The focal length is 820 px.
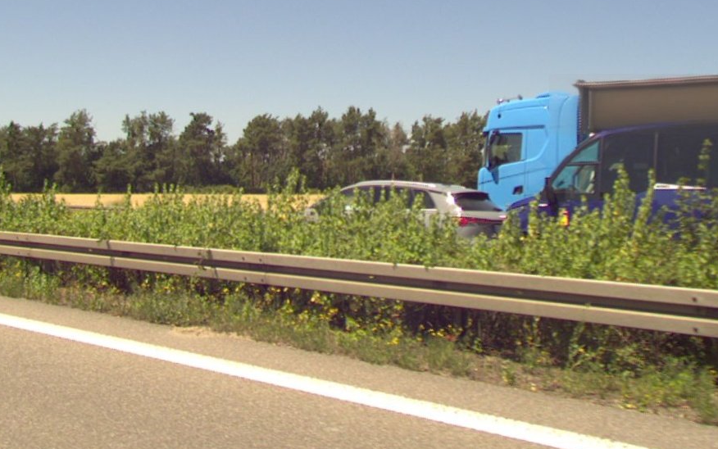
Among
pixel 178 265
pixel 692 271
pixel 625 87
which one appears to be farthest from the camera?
pixel 625 87

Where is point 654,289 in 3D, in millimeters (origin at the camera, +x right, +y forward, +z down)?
(1940, 5792, 408)

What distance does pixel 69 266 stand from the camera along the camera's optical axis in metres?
10.2

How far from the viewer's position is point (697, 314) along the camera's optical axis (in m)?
5.71

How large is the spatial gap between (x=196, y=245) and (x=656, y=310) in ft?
15.0

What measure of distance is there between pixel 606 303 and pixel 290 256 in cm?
321

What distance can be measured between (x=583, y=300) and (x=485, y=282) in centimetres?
72

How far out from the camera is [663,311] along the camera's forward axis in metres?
5.77

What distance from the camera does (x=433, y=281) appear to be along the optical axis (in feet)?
22.0

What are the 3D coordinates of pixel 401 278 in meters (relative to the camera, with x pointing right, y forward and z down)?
(0.33, 6.94, 0.43)

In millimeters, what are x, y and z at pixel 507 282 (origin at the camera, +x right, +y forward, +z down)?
(1095, 6403, 413)

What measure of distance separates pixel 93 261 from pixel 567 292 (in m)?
5.49

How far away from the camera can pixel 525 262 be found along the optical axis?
726 cm

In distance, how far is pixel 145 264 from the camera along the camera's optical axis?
8.69 metres

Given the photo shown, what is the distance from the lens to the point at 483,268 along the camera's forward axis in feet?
21.9

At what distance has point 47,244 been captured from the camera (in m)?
9.71

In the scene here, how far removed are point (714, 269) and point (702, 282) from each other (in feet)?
0.87

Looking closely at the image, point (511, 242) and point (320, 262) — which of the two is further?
point (511, 242)

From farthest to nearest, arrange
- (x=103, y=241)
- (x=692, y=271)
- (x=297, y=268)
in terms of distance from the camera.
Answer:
1. (x=103, y=241)
2. (x=297, y=268)
3. (x=692, y=271)

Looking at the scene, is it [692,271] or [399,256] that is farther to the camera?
[399,256]

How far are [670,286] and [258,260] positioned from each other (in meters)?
3.61

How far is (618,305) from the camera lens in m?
5.96

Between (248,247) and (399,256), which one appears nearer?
(399,256)
